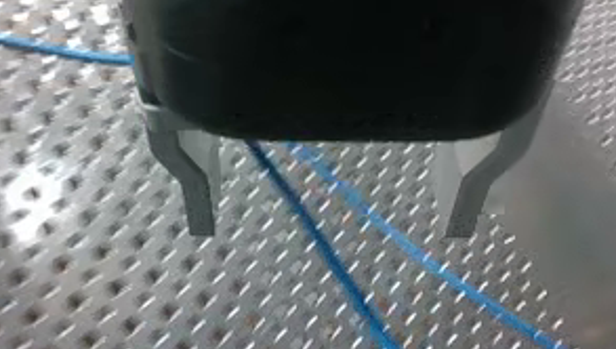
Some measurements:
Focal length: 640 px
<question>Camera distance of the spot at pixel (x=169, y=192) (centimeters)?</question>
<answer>Approximately 34.5 cm.</answer>
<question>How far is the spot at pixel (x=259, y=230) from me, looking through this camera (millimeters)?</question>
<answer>Approximately 357 mm.</answer>
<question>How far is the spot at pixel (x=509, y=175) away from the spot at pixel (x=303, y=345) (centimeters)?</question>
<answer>Just about 20.2 cm.</answer>
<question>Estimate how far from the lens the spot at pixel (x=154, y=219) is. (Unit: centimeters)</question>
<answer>The camera is 33.5 cm from the spot at pixel (x=154, y=219).</answer>
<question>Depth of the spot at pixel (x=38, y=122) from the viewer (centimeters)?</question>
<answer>The camera is 33.2 cm from the spot at pixel (x=38, y=122).</answer>
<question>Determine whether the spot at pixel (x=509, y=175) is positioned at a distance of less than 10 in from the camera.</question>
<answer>No.</answer>
